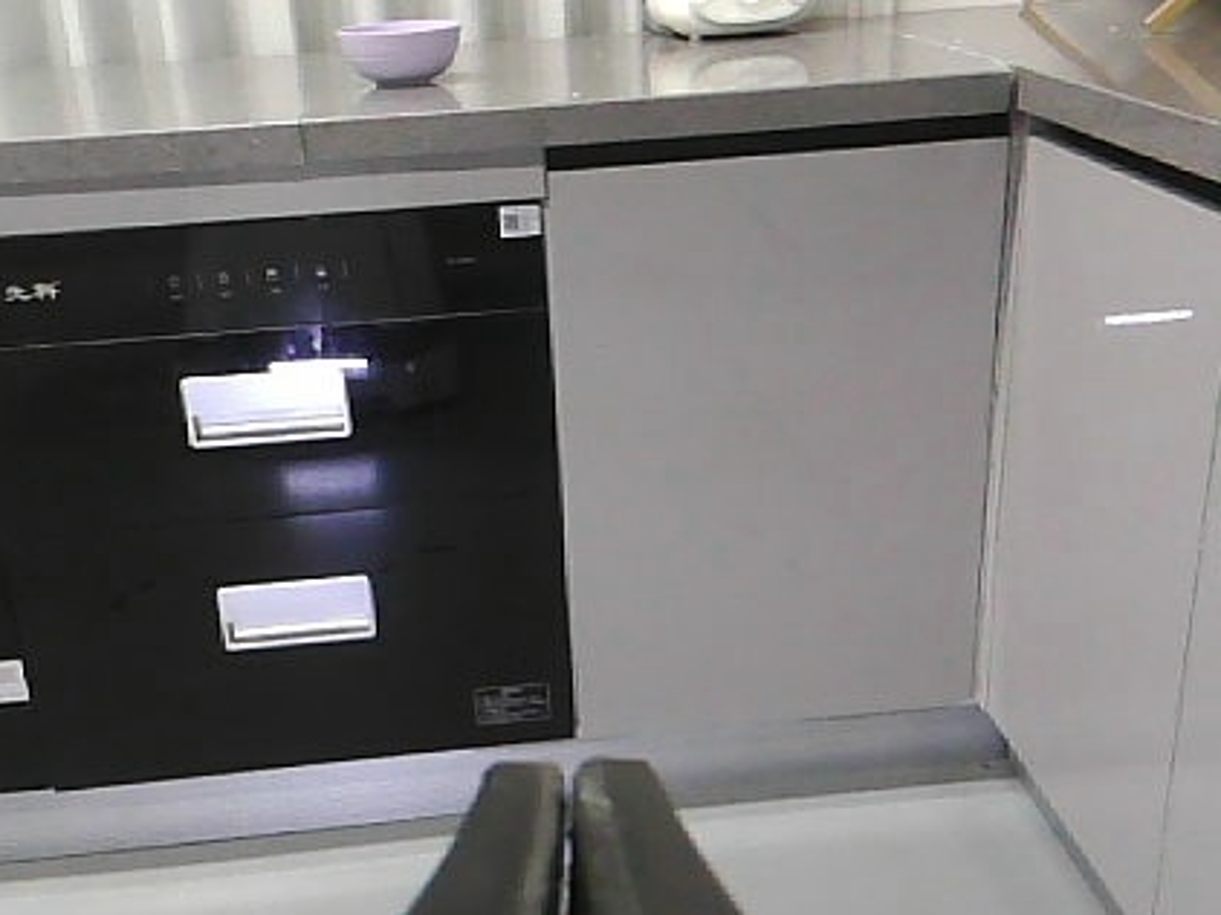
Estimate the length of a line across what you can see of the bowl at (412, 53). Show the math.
Actual span ≈ 11.4 cm
Edges: (342, 53), (452, 53)
Span in pixels = 452 − 342 = 110 px
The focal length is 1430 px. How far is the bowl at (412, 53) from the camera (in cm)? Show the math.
Distance from the camera = focal length × actual span / span in pixels = 1430 × 11.4 / 110 = 148.2 cm
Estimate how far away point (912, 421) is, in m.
1.526
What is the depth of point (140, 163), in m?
1.335
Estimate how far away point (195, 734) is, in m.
1.603
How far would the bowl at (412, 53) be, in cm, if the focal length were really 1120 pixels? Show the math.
Distance from the camera = focal length × actual span / span in pixels = 1120 × 11.4 / 110 = 116.1 cm
